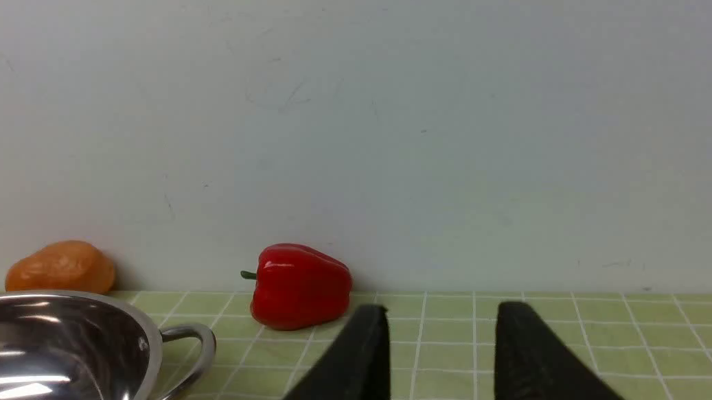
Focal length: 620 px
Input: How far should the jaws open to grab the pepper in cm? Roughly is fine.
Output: 9 cm.
